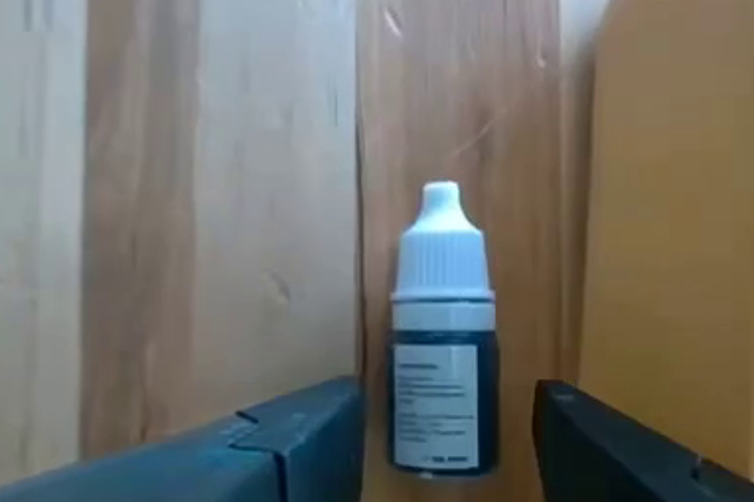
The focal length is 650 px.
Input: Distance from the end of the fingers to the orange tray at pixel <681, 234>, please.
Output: around 44 mm
